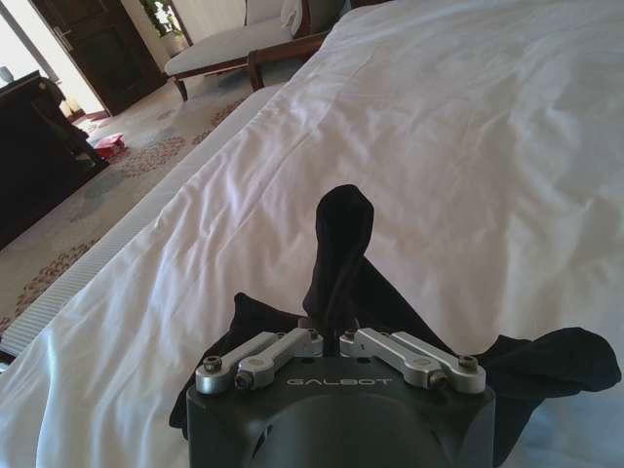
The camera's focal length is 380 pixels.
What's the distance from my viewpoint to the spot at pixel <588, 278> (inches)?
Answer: 14.3 inches, roughly.
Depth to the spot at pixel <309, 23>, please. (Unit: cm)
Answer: About 281.0 centimetres.
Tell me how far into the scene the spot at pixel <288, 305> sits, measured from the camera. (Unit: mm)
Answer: That's 477 millimetres.
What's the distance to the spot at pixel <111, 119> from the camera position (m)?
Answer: The depth is 4.359 metres.
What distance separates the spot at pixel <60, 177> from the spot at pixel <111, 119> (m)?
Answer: About 1.614 metres.
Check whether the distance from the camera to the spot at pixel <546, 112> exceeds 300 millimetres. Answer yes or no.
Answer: yes
